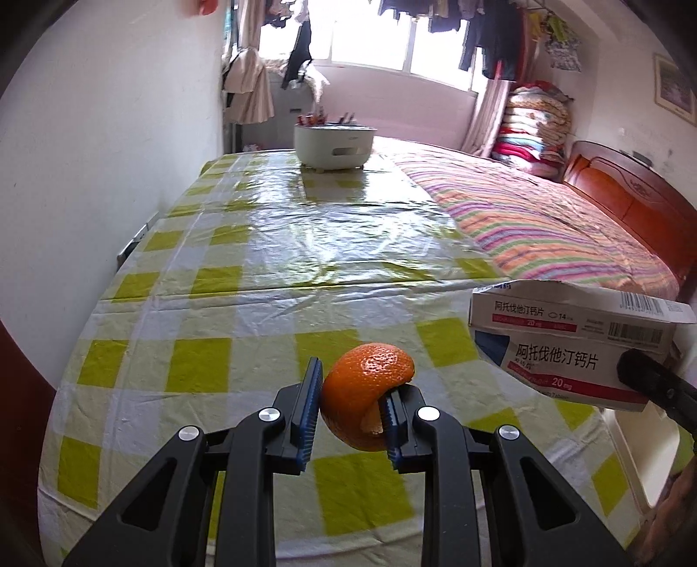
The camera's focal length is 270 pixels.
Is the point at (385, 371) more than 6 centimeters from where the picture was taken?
Yes

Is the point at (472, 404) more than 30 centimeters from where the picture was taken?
No

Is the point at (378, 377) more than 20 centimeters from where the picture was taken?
No

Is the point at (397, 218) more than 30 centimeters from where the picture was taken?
Yes

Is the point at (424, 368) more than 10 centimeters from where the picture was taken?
Yes

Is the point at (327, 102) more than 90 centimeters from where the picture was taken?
Yes

